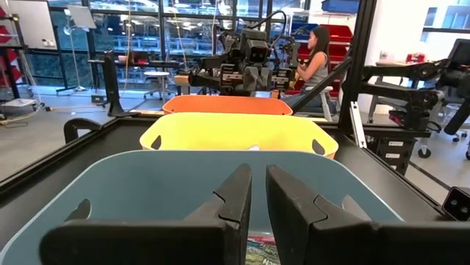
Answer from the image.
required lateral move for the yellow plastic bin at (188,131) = Left.
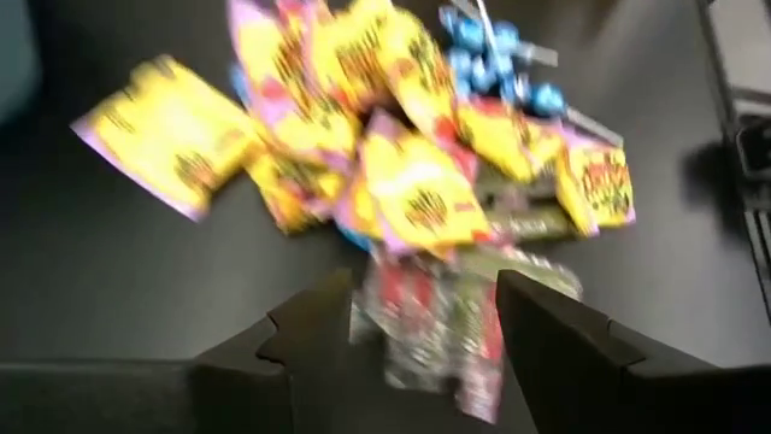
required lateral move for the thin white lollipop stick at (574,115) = Right.
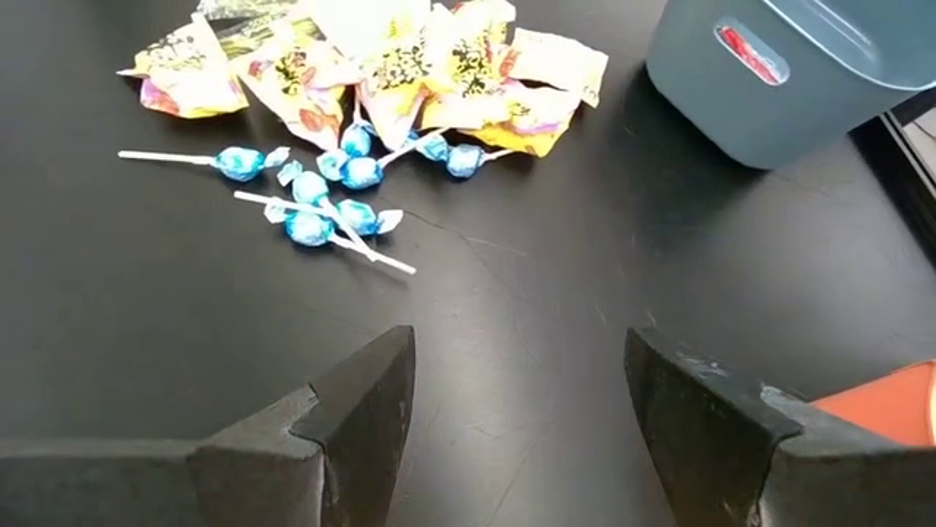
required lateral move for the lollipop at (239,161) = Left.
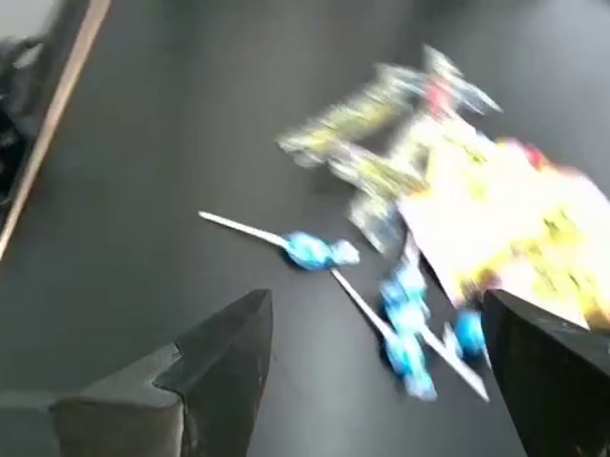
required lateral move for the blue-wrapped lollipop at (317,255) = Left.
